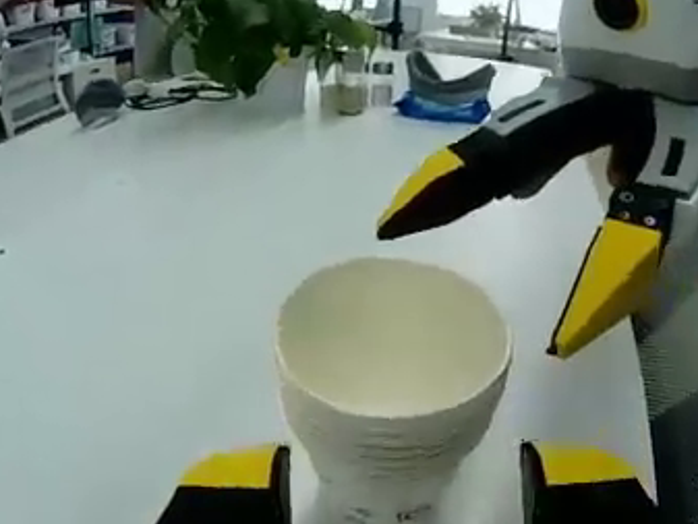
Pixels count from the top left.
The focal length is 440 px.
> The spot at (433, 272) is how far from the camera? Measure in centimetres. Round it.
Estimated at 15 cm.
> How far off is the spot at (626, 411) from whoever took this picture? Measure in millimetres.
Around 220 mm.
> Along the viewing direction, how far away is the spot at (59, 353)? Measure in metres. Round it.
Looks like 0.26 m.
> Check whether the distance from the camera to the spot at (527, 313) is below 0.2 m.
No
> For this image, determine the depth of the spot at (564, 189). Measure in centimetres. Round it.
50 cm from the camera.
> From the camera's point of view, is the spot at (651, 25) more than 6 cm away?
Yes
